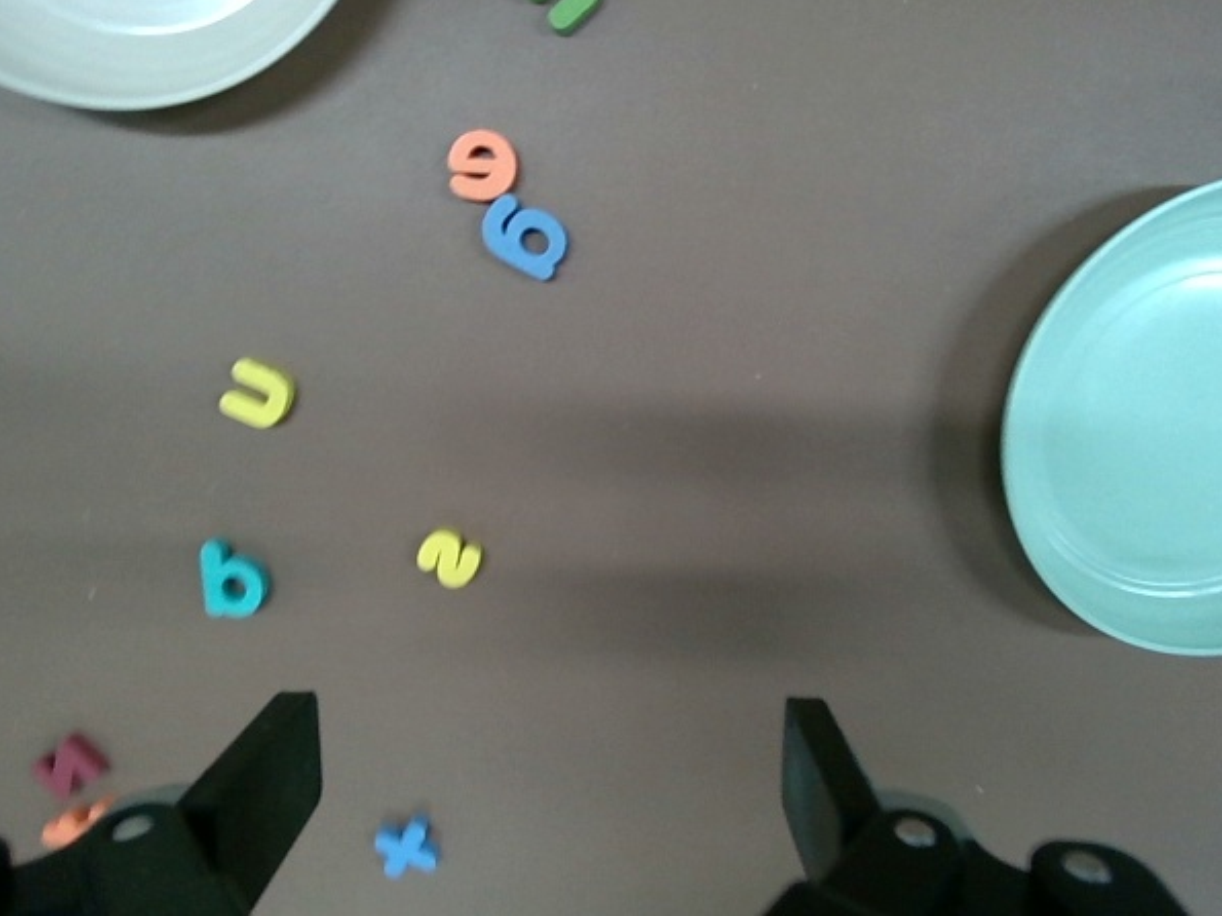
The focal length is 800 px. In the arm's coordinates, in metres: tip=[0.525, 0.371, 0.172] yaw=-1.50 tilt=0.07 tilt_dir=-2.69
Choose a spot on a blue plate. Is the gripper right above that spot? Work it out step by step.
Blue plate: at (1132, 417)
Going straight down, the gripper lands at: (570, 492)
Error right in the picture ~ 0.238 m
Error up in the picture ~ 0.029 m
Picture right, in the arm's axes = (cos(yaw), sin(yaw)) = (cos(-1.50), sin(-1.50)) = (0.071, -0.997)
Picture up, in the arm's axes = (-sin(yaw), cos(yaw)) = (0.997, 0.071)
Move = error right * picture right + error up * picture up = 0.238 * (0.071, -0.997) + 0.029 * (0.997, 0.071) = (0.046, -0.235) m
Goal = tip + move = (0.525, 0.371) + (0.046, -0.235) = (0.571, 0.136) m
Distance to move = sqrt(0.046**2 + (-0.235)**2) = 0.239 m
Lined up (within 0.02 m)? 0.239 >= 0.02, so no
